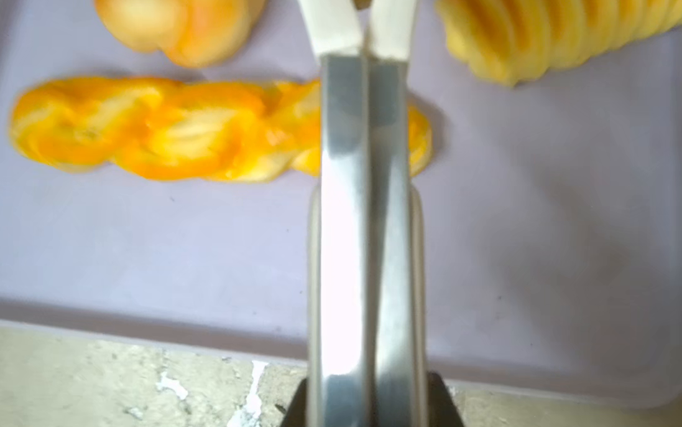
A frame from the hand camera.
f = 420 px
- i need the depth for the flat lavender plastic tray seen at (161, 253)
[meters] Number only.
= 0.223
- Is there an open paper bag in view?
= no
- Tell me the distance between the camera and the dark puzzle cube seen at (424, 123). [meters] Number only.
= no dark puzzle cube visible
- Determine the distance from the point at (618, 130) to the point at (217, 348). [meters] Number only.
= 0.234
